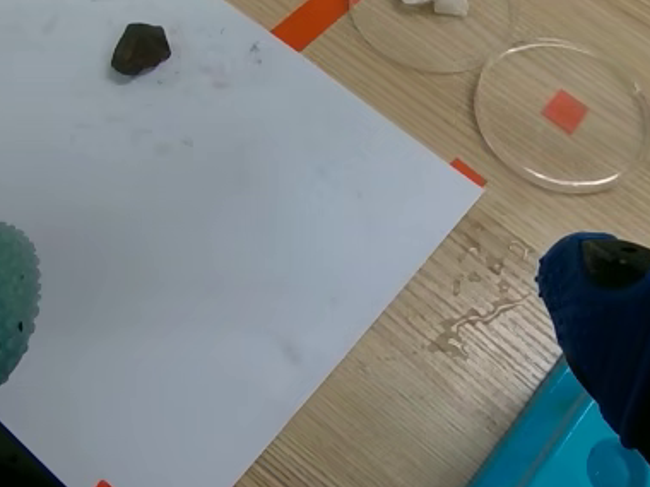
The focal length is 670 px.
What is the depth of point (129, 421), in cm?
26.1
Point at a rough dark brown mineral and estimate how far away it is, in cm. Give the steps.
Location: (144, 45)
Edge pixels: (115, 50), (170, 50)
Apparent size = 170 - 115 = 55 px
Physical size ≈ 2.6 cm
Distance = focal length · physical size / apparent size = 670 · 2.6 / 55 = 31.7 cm
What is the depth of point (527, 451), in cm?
26.1
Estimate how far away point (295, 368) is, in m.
0.277
